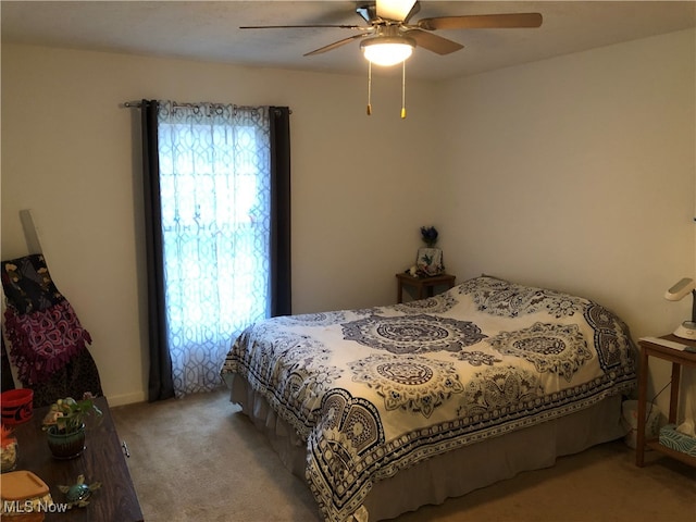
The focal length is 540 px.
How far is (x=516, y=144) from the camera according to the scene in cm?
410

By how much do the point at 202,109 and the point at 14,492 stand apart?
105 inches

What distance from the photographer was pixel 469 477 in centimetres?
276

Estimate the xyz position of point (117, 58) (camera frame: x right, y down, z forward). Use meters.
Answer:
(-1.49, -1.32, 3.52)

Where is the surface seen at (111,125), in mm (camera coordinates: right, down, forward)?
(-1555, -890, 3568)

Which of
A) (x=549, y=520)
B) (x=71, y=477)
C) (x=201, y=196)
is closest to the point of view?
(x=71, y=477)

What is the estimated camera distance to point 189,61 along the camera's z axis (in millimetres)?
3732

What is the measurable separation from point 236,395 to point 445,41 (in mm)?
2534

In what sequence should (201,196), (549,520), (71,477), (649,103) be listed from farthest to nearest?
(201,196) → (649,103) → (549,520) → (71,477)

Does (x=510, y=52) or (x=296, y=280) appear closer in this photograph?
(x=510, y=52)

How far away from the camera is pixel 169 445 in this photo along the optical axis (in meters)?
3.26

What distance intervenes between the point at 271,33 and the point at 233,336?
220 cm

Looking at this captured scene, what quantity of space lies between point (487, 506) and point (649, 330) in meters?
1.54

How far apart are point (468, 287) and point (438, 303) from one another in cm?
27

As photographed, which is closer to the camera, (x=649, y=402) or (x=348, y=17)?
(x=348, y=17)

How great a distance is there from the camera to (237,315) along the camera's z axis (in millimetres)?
4117

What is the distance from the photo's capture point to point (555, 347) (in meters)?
3.10

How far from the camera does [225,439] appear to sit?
131 inches

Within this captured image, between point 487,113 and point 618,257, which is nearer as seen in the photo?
point 618,257

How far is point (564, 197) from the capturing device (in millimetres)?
3754

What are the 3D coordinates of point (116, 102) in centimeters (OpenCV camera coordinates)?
(-152, -104, 356)

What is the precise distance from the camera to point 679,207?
3.13 metres

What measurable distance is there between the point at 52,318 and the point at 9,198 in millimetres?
779
